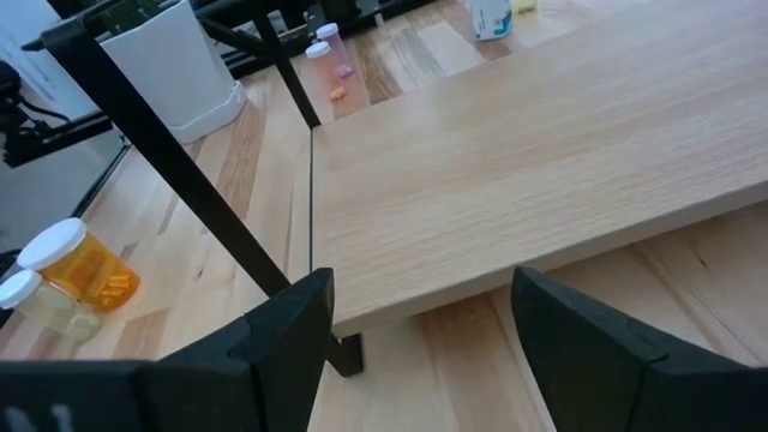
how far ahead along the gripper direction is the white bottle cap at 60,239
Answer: 15.7 centimetres
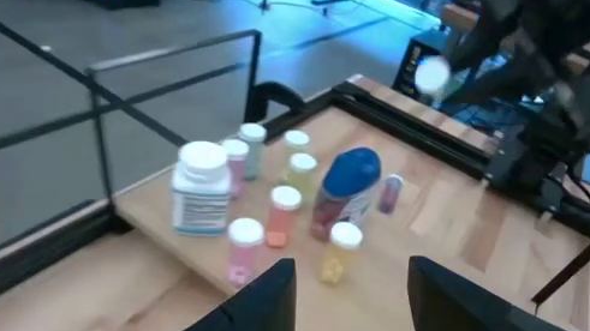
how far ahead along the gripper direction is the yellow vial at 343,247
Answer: 19.7 centimetres
